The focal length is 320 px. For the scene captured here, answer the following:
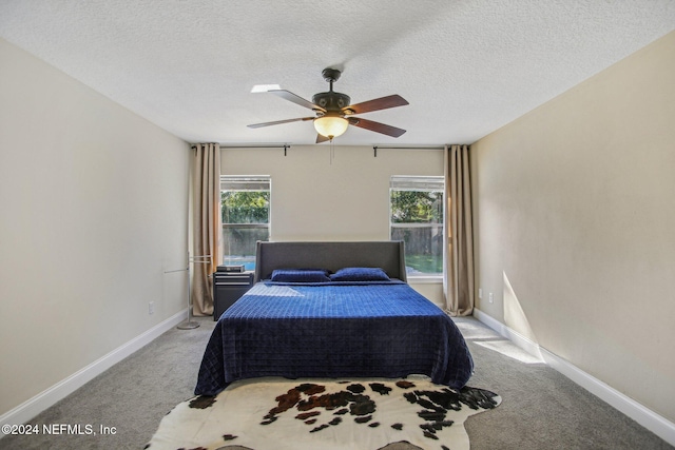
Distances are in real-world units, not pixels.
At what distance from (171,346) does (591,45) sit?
14.4 feet

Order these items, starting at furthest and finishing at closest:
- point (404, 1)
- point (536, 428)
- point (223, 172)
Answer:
point (223, 172) → point (536, 428) → point (404, 1)

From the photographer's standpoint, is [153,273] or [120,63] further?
[153,273]

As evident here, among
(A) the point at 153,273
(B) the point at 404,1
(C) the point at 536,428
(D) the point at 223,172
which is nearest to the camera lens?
(B) the point at 404,1

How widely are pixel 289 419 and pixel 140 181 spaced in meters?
2.82

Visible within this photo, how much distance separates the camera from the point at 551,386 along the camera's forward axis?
2553 millimetres

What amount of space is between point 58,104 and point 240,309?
209cm

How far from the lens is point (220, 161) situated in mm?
4660

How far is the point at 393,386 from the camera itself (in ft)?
8.30

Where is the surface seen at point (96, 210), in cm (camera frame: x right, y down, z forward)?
(-210, -13, 277)

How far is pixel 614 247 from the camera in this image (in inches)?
91.4

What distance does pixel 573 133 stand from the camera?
2684 mm

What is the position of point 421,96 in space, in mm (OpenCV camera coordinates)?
(757, -1162, 2877)

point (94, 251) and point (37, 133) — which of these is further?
point (94, 251)

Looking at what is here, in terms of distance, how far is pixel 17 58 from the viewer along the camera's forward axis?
2090 millimetres

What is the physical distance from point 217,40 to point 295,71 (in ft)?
1.93

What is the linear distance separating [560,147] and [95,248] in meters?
4.18

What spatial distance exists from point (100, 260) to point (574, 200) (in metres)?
4.13

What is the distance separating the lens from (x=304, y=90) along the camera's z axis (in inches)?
107

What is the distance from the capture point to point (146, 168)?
11.5 ft

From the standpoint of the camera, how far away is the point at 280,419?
6.88ft

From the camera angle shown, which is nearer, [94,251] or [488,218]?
[94,251]

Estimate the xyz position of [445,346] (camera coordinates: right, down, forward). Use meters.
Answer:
(0.85, 0.96, 2.51)
